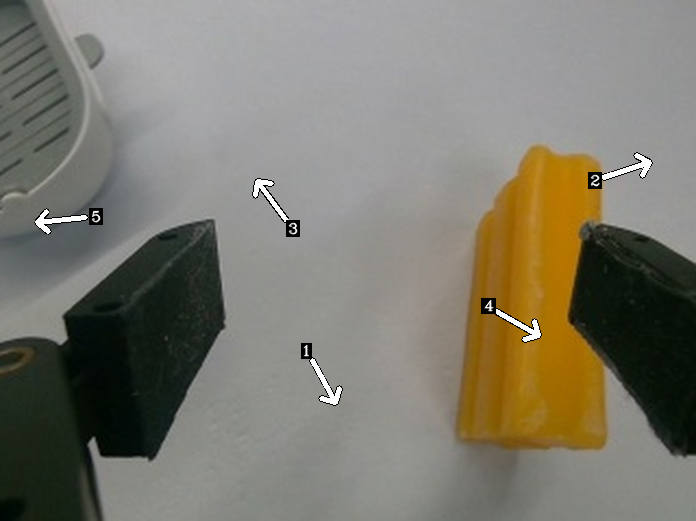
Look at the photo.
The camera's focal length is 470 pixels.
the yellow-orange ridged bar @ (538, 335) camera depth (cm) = 15
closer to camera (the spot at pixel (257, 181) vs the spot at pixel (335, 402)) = spot at pixel (335, 402)
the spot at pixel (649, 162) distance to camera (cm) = 26
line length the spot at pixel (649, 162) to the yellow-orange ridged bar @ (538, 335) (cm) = 18
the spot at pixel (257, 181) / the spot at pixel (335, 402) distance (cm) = 12
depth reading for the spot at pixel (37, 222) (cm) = 20
